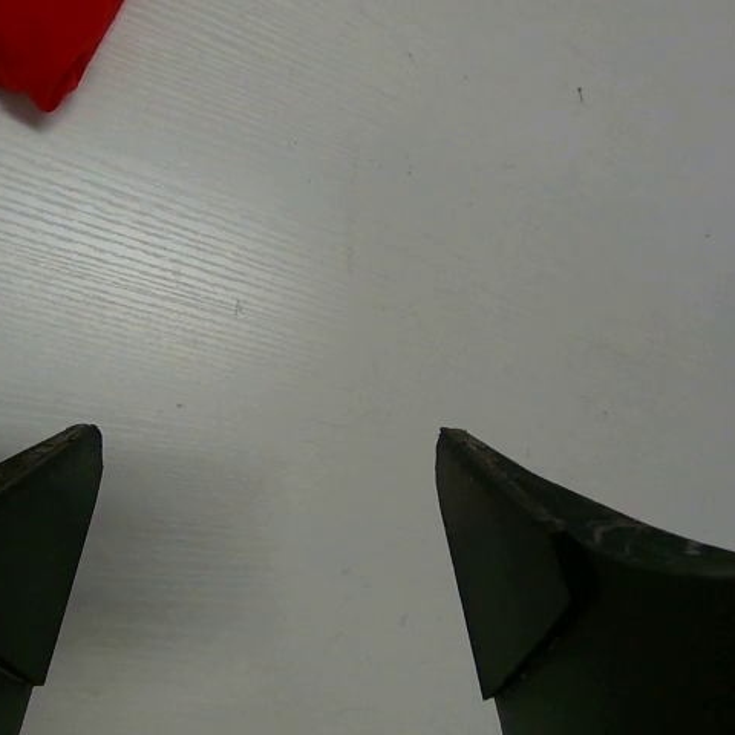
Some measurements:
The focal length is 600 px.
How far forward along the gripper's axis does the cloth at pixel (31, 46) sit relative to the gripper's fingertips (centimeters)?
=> 13.8 cm
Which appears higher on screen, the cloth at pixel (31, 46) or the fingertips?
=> the cloth at pixel (31, 46)
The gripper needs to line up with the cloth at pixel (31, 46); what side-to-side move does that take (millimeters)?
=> left 85 mm
